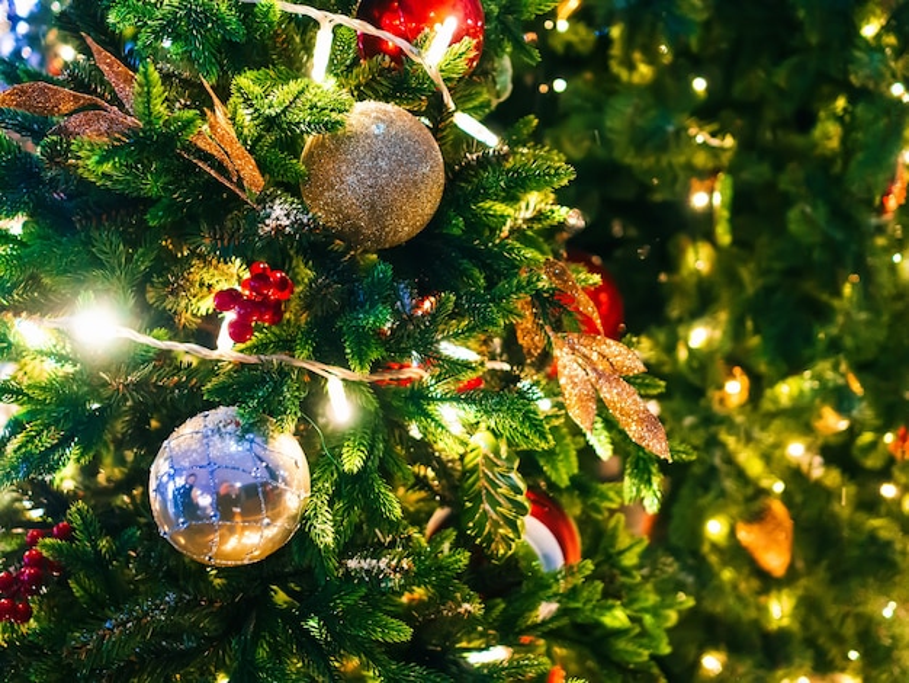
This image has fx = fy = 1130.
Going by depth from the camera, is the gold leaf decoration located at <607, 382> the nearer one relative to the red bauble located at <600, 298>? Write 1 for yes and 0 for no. 1
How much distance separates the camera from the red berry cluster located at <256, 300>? Roughly 51.9 cm
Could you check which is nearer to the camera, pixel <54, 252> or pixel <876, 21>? Pixel <54, 252>
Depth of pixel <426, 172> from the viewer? Roughly 50.0 cm
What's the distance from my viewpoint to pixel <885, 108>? Roughly 74.4 cm
